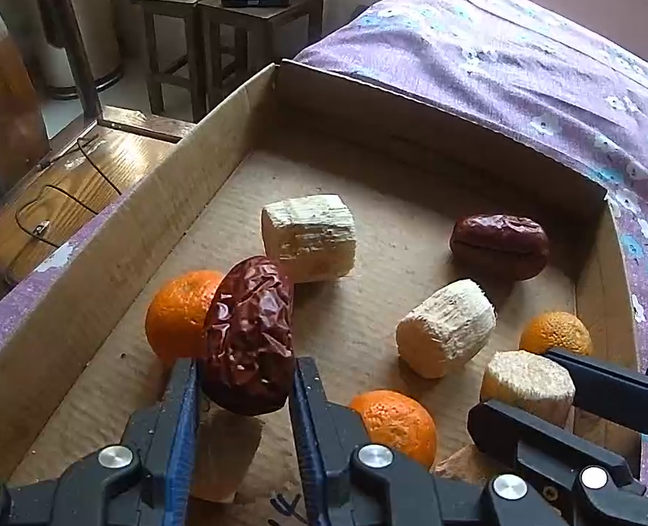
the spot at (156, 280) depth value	172 millimetres
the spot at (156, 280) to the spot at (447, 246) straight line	134 millimetres
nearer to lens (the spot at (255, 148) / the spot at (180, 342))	The spot at (180, 342)
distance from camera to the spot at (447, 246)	211 millimetres
